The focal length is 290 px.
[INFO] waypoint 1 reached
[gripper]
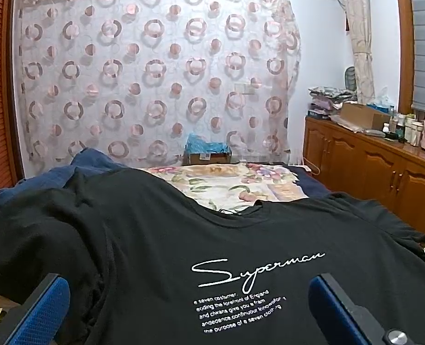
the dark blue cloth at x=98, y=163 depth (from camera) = 0.41 m
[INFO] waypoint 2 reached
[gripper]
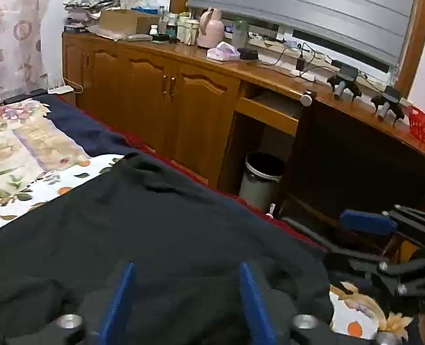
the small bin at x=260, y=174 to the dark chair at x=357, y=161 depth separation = 0.74 m
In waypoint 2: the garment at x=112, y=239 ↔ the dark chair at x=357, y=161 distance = 0.61 m
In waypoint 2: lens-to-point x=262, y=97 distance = 1.22 m
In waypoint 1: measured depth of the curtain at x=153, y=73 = 1.93 m
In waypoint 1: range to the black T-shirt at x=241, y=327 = 0.26 m
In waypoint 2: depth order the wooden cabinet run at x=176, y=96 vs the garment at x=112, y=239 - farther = the wooden cabinet run
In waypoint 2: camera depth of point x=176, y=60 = 1.28 m
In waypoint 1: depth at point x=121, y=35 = 1.80 m
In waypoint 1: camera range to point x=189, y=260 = 0.34 m
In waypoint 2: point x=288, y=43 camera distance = 1.37 m
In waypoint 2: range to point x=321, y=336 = 0.07 m
